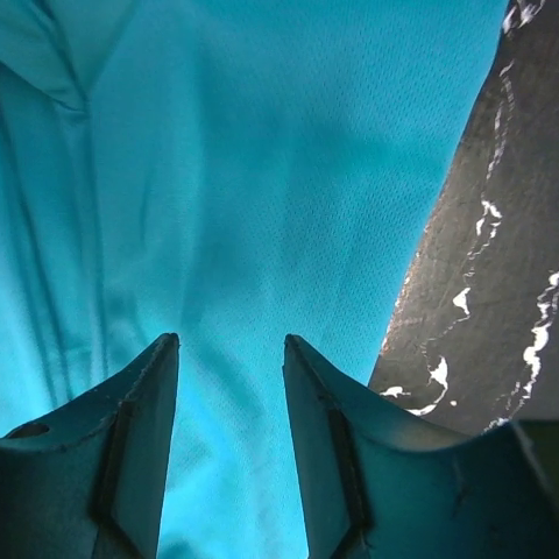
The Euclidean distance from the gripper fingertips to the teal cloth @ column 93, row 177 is 6.7 centimeters.
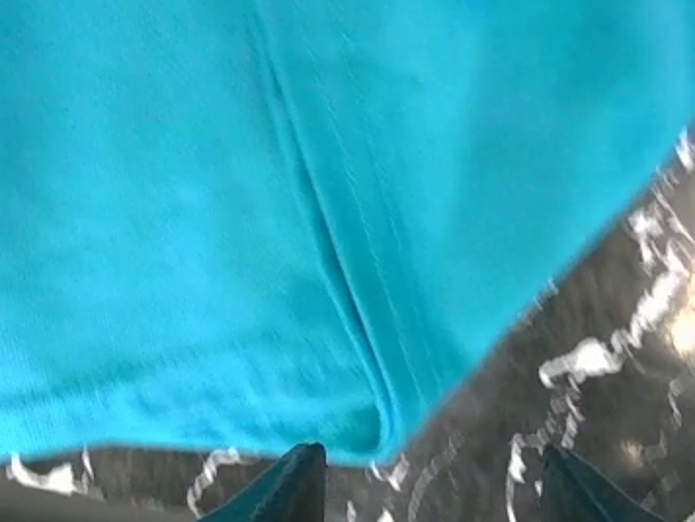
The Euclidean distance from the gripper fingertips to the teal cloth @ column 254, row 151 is 8.9 centimeters.
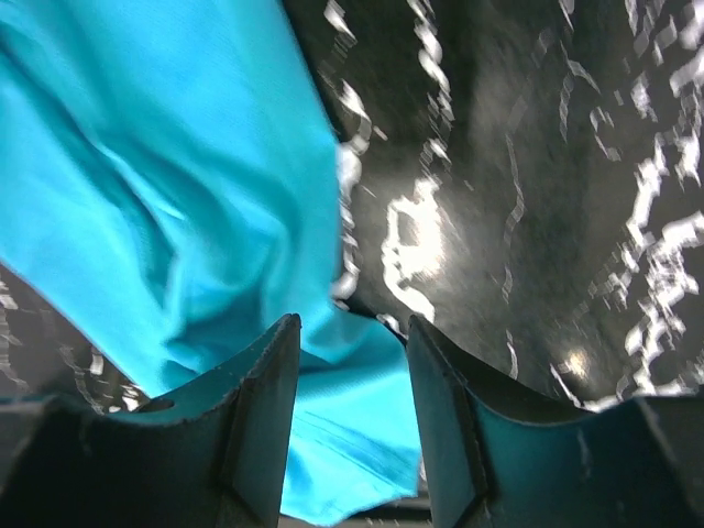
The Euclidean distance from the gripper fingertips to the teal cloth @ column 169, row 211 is 12.8 centimeters.
